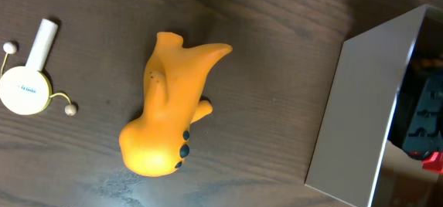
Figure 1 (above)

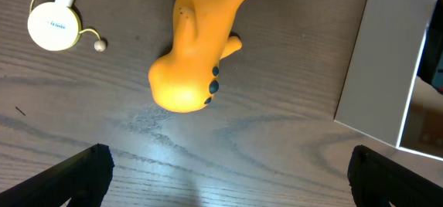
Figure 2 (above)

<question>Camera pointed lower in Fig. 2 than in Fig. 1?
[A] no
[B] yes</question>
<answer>[B]</answer>
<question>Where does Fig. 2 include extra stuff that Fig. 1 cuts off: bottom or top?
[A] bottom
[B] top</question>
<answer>[A]</answer>
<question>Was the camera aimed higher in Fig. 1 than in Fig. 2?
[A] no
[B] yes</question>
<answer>[B]</answer>
